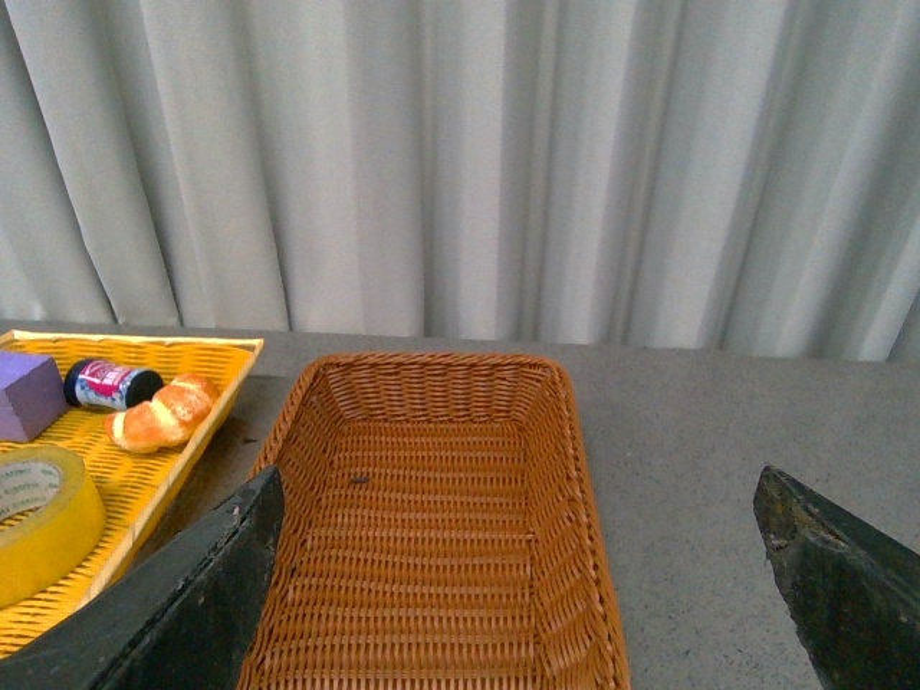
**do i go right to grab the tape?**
Nope

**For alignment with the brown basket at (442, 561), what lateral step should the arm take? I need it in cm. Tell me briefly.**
2.2 cm to the left or so.

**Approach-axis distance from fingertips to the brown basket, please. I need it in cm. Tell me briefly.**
Around 20.1 cm forward.

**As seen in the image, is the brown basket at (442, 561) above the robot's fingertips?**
Nope.

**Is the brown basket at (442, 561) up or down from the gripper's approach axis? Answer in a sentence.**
You'd move down.

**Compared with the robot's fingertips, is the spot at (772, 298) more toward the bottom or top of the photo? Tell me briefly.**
The spot at (772, 298) is nearer the top of the photo than the robot's fingertips.

